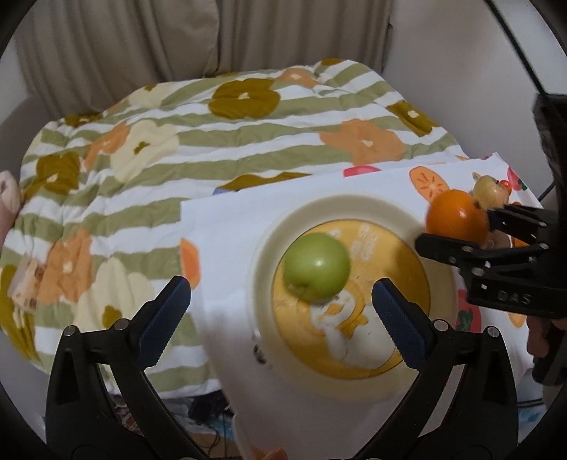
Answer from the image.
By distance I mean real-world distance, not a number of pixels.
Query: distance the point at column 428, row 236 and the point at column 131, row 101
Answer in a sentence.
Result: The distance separating the point at column 428, row 236 and the point at column 131, row 101 is roughly 120.1 cm.
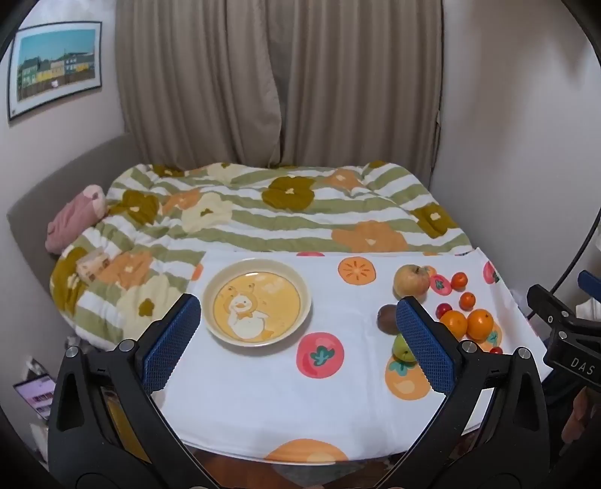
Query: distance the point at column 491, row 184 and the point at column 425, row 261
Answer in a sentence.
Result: The distance separating the point at column 491, row 184 and the point at column 425, row 261 is roughly 75.3 cm.
